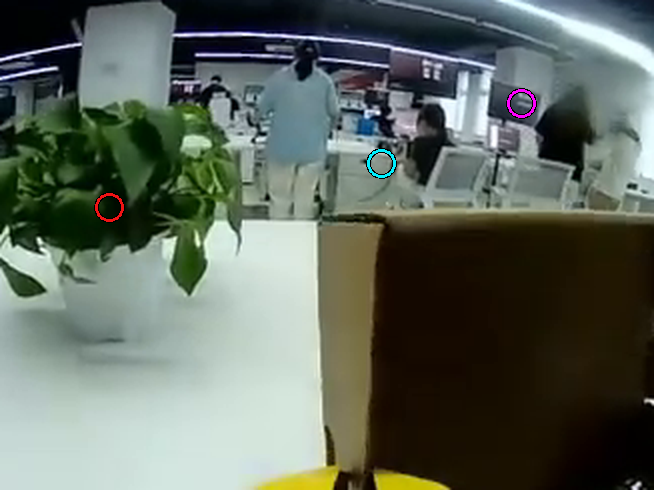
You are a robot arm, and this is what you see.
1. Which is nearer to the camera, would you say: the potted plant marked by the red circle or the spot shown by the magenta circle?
potted plant marked by the red circle
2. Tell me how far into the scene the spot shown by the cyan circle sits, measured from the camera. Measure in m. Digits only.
3.07
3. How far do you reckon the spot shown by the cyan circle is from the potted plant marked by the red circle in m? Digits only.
2.82
